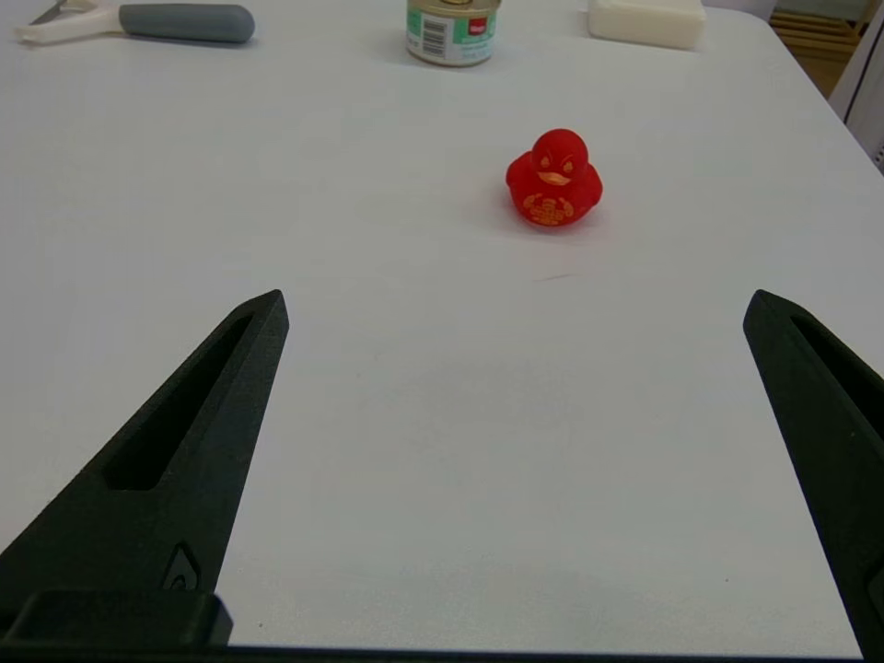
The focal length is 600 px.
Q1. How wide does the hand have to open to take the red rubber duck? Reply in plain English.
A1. I'd estimate 0.048 meters.

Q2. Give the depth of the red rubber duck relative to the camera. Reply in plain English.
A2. I'd estimate 0.332 meters.

